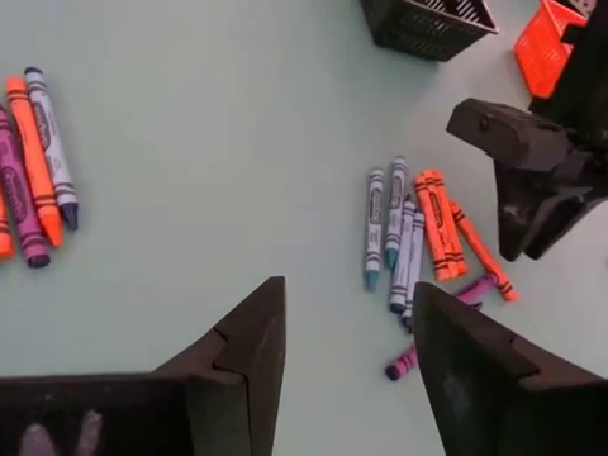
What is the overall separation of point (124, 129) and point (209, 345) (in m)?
0.195

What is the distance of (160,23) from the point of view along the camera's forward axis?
10.75 inches

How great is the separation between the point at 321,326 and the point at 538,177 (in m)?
0.169

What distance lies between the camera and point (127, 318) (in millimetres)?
188

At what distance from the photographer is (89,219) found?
7.88 inches

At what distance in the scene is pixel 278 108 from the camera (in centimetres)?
28.2

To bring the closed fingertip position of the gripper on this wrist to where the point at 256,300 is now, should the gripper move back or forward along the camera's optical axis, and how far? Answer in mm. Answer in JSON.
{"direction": "back", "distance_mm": 20}

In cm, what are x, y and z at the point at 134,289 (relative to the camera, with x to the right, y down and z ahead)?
(-7.9, 2.9, 19.5)

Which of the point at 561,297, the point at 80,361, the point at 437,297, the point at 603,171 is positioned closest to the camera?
the point at 437,297

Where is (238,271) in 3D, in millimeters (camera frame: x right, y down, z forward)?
(-34, 23, 219)

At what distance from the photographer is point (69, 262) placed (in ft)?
0.617

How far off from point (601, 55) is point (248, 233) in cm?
22.3

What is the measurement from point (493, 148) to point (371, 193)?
3.30 inches

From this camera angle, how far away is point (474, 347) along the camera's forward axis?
7.1cm

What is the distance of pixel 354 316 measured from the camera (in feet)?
0.773

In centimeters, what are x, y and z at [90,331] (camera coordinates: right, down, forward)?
(-9.3, 4.5, 18.0)

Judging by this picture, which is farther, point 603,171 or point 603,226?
point 603,226

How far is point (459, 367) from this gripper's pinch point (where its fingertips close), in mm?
37

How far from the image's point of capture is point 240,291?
21.5 centimetres

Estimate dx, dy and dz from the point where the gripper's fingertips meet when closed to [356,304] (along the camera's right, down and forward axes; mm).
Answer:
(17, 26, 131)

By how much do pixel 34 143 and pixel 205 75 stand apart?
0.370 ft

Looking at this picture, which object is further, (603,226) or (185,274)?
(603,226)

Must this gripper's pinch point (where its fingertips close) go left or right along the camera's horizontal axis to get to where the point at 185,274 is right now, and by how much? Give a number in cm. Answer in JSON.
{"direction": "left", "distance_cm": 7.3}

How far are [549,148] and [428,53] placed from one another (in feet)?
0.674

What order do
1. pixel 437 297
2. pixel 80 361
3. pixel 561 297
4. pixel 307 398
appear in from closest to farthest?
1. pixel 437 297
2. pixel 80 361
3. pixel 307 398
4. pixel 561 297

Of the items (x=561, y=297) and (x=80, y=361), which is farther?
(x=561, y=297)

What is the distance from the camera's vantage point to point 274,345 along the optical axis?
0.275 ft
